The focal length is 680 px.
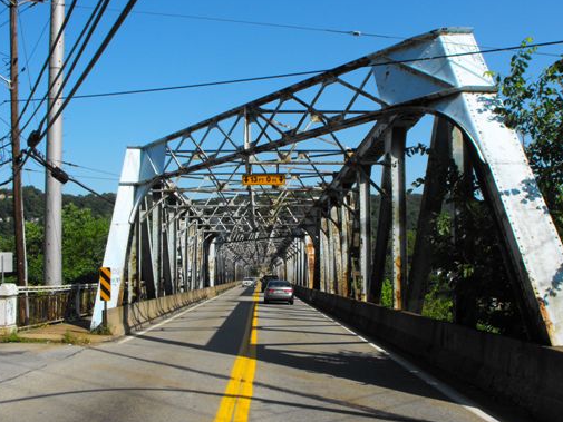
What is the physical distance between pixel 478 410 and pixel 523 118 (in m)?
4.45

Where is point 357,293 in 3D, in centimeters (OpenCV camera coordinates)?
(299, 325, 2670)

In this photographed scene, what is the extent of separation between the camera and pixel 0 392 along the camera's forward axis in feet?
31.6

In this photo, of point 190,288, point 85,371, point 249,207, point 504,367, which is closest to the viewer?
point 504,367

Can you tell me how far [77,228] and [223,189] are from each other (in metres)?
38.6

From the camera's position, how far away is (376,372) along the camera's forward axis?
1146 centimetres

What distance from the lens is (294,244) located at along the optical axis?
74436 millimetres

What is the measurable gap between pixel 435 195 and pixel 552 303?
3.89 meters

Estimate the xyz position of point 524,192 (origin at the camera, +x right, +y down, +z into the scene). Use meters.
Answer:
(3.38, -0.26, 9.34)

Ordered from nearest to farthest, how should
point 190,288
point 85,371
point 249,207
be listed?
point 85,371, point 249,207, point 190,288

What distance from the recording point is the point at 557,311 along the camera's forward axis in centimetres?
847

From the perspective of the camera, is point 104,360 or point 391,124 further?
point 391,124

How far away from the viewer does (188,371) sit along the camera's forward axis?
38.3ft

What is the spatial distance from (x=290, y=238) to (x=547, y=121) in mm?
62270

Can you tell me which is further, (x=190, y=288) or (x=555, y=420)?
(x=190, y=288)

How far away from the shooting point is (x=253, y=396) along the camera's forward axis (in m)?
9.03

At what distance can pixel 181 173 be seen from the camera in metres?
22.0

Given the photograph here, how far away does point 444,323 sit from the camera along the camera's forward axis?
12226 mm

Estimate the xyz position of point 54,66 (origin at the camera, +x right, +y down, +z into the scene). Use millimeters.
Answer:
(-6775, -4323, 20422)

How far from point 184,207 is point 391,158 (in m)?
23.2

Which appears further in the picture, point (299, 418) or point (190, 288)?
point (190, 288)

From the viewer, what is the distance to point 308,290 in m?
46.4

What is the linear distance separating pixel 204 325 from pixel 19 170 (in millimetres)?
7827
